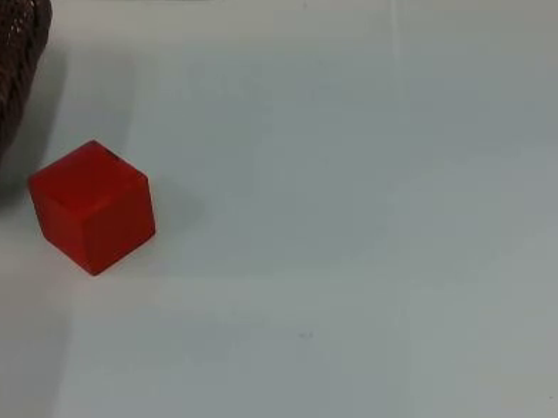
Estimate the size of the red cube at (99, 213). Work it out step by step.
Actual size ≈ 6.5 cm
Endpoints: (63, 158), (126, 253)
Apparent size = √((126 - 63)² + (253 - 158)²) = 114 px
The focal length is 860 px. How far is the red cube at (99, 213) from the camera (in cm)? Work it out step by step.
Depth = focal length × actual size / apparent size = 860 × 6.5 / 114 = 49.0 cm
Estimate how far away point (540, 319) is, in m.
0.495
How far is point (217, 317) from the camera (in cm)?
49.5
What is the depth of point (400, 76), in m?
0.644
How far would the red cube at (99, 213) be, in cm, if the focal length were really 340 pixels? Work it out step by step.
Depth = focal length × actual size / apparent size = 340 × 6.5 / 114 = 19.4 cm
